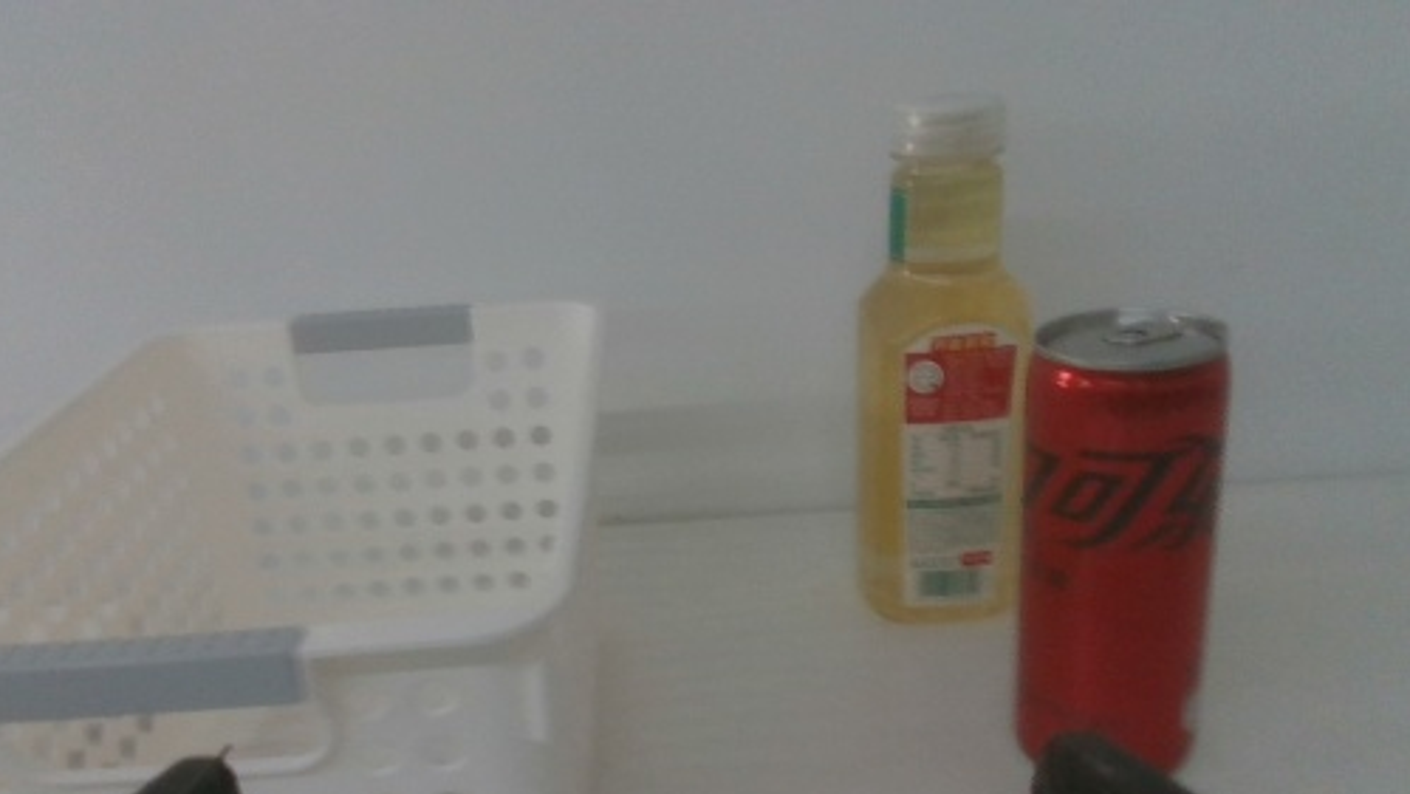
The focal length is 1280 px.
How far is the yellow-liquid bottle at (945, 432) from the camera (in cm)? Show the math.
Real span ≈ 20.5 cm
Endpoints: (945, 97), (945, 620)
Apparent span = 620 − 97 = 523 px
Distance from the camera = focal length × real span ÷ apparent span = 1280 × 20.5 ÷ 523 = 50.2 cm
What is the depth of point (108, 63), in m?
0.562
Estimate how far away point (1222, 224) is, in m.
0.576
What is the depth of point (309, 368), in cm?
51.7
